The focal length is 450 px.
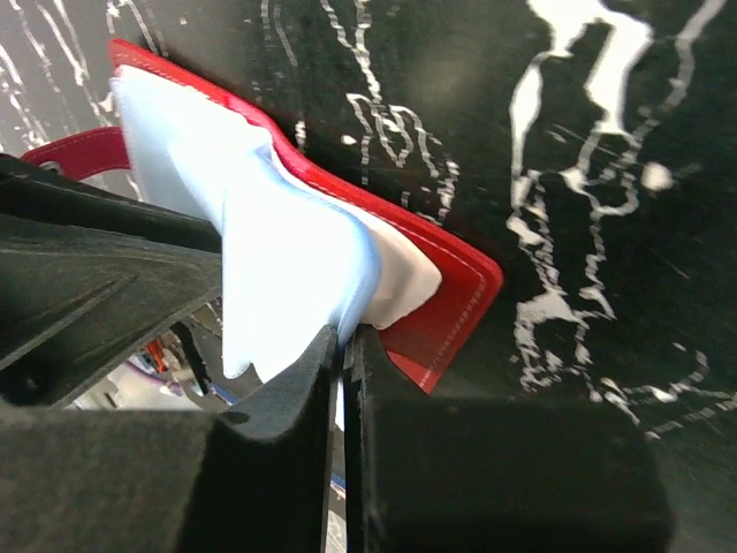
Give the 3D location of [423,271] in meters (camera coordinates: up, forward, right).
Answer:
(0.003, 0.121, 0.014)

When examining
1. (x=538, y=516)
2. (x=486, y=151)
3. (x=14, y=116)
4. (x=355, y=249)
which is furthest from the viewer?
(x=14, y=116)

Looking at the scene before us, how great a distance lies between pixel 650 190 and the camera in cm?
8.1

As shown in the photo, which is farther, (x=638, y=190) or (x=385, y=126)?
(x=385, y=126)

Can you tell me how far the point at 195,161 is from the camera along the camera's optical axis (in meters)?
0.156

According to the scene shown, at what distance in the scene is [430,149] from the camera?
0.106 meters

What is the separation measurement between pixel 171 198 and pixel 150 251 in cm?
4.7

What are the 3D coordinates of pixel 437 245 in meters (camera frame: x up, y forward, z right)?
(0.009, 0.115, 0.017)

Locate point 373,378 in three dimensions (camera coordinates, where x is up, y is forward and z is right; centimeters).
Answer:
(-2.0, 9.4, 0.1)

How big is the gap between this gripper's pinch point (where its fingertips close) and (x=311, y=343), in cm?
3.0

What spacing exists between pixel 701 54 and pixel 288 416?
0.084m

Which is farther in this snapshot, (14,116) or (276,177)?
(14,116)

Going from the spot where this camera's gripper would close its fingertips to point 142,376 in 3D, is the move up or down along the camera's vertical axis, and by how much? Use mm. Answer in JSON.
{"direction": "down", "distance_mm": 78}

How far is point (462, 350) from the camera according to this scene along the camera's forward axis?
0.137 metres

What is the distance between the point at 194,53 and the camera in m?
0.141

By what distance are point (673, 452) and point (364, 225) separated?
3.73 inches

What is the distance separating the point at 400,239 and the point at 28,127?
28.9cm

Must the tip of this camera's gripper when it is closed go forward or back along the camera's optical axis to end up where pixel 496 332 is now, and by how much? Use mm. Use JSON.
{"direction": "back", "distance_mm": 26}

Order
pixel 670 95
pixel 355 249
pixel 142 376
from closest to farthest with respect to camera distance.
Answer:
pixel 670 95, pixel 355 249, pixel 142 376

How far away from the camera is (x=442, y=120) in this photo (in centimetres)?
10.0

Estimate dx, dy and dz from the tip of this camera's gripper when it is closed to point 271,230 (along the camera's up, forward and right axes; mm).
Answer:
(32, -9, -22)

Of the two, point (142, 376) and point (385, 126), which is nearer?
point (385, 126)

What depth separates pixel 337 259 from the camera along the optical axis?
0.423ft

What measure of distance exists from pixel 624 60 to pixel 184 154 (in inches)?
5.37

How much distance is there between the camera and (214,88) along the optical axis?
13.9 centimetres

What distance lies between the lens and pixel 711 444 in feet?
0.329
